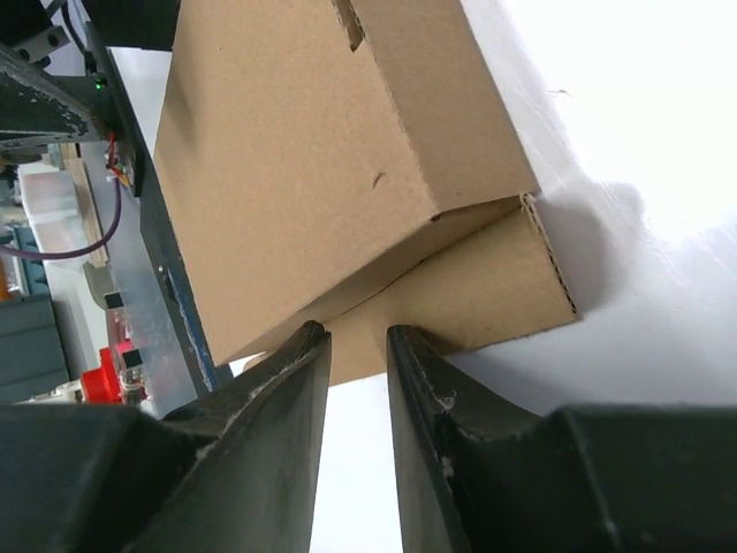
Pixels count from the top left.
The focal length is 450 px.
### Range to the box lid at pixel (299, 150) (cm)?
Looks like 12 centimetres.

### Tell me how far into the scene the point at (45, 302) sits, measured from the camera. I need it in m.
Roughly 2.19 metres from the viewpoint.

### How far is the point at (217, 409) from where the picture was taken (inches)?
The depth is 3 inches.

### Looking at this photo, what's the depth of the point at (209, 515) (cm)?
The point at (209, 515) sits about 4 centimetres away.

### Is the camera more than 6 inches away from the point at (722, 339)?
no

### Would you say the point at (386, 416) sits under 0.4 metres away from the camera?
yes

